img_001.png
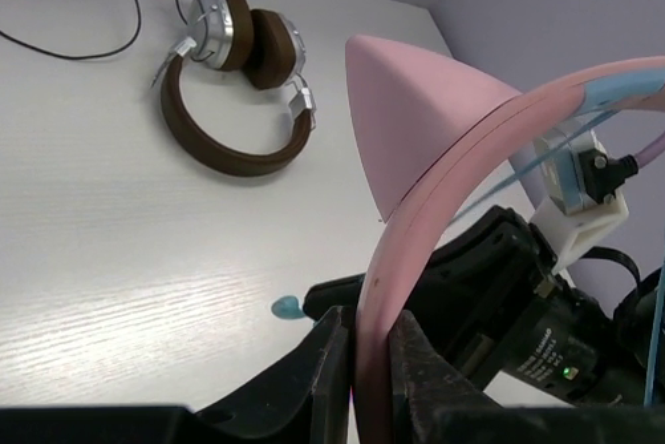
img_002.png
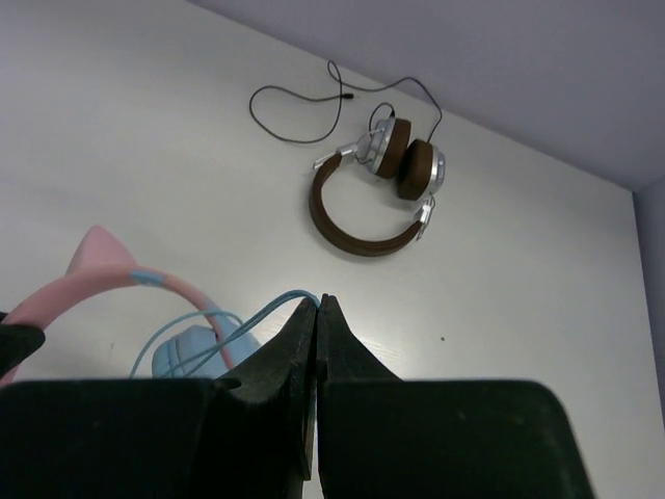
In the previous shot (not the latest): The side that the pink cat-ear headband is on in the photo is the right.
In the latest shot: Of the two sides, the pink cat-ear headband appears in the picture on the left.
